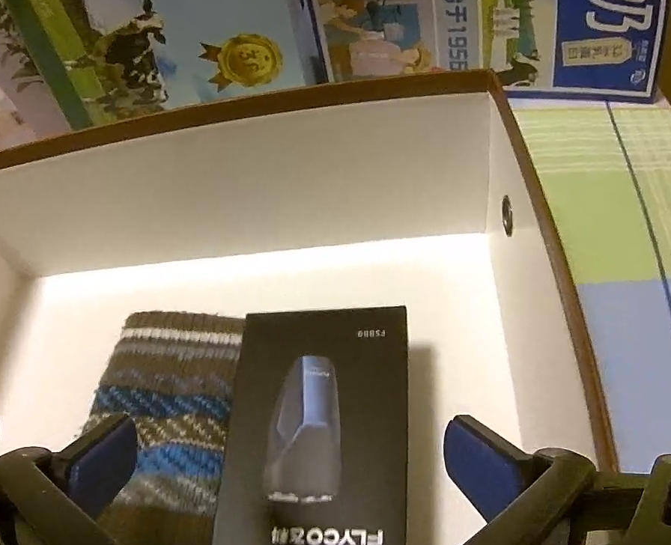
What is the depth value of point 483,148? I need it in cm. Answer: Around 28.5 centimetres
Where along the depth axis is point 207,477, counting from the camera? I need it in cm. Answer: Around 24.2 centimetres
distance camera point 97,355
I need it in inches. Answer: Around 12.8 inches
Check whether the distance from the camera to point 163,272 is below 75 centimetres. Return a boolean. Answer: True
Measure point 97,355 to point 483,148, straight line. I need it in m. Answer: Around 0.257 metres
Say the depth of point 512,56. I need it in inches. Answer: Around 15.6 inches
